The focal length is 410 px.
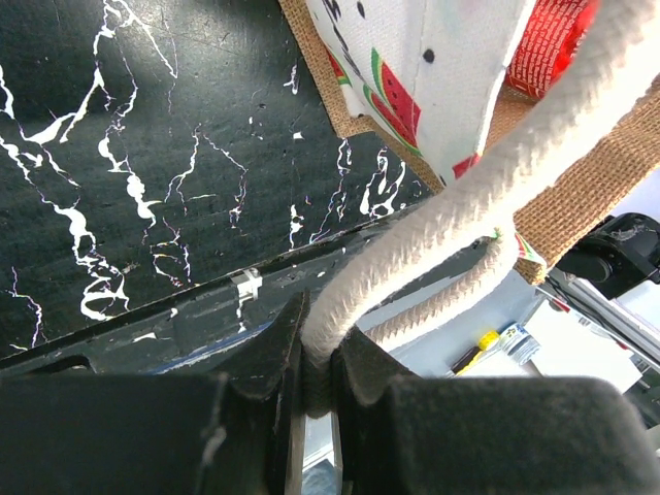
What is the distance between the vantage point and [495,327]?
826 millimetres

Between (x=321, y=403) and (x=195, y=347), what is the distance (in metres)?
0.25

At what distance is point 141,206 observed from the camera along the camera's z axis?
21.9 centimetres

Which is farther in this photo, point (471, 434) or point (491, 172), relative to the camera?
point (491, 172)

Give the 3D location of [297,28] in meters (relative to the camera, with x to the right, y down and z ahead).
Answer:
(-0.012, -0.110, 0.198)

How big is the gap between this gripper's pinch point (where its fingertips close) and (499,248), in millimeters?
65

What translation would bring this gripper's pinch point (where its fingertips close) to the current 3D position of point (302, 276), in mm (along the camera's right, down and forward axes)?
(-15, 4, 197)

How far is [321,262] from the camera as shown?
0.35m

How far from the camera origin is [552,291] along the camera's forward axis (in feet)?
2.61

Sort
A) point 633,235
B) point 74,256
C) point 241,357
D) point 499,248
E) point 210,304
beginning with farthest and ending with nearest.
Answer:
point 633,235 > point 210,304 > point 74,256 > point 499,248 > point 241,357

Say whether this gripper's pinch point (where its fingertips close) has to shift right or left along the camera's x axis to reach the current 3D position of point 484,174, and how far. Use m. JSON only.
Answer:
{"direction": "right", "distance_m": 0.028}

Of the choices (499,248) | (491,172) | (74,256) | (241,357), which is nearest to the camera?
(491,172)

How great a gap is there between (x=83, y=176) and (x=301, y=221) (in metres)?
0.14

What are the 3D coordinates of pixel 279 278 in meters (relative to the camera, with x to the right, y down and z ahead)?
(-0.035, 0.023, 0.332)

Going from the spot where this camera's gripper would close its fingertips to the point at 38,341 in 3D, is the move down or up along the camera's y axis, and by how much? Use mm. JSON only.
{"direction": "down", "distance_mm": 36}

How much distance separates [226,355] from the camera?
1.162 feet

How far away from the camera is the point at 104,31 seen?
0.16 m

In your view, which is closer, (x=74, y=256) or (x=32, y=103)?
(x=32, y=103)

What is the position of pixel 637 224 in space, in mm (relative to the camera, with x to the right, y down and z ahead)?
(334, -27, 422)

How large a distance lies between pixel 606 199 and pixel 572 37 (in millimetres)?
67

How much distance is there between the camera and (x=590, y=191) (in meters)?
0.16

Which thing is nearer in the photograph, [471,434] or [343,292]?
[471,434]

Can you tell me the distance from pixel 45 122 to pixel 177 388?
0.18 meters

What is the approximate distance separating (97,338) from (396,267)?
0.26 meters

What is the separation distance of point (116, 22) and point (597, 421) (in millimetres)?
196

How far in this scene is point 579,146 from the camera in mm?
60

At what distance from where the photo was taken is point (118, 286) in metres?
0.24
